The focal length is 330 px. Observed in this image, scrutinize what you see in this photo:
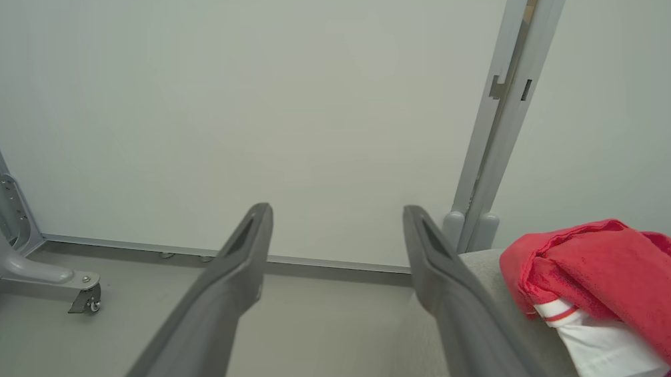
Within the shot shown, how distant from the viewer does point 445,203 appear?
26.30 inches

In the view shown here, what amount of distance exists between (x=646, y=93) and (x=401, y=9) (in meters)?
0.436

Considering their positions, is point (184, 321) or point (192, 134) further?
point (192, 134)

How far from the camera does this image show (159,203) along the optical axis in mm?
712

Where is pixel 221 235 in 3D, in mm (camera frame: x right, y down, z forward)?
(-265, 108, 739)

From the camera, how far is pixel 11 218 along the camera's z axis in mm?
715

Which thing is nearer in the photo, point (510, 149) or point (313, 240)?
point (510, 149)

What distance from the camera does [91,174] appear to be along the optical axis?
2.258ft

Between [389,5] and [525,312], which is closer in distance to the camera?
[525,312]

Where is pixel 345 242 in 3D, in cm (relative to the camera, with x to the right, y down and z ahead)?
(2.2, 12.3, 73.0)

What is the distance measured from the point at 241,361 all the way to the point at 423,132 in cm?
56.3

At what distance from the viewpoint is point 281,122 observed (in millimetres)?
615

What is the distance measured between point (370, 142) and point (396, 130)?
0.169 ft

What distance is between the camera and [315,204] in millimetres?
690

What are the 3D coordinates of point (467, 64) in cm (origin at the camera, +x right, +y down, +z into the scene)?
(21.8, -20.5, 55.2)

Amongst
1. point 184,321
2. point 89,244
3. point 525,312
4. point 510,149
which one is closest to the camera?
point 184,321

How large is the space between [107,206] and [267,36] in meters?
0.538

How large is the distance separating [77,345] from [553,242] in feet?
2.747

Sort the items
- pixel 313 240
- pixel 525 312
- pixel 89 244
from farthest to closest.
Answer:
pixel 89 244 > pixel 313 240 > pixel 525 312

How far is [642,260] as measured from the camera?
0.221m

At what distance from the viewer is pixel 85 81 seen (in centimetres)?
59.9

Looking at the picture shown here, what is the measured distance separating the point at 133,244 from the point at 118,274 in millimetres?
99

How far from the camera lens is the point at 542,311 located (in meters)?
0.231
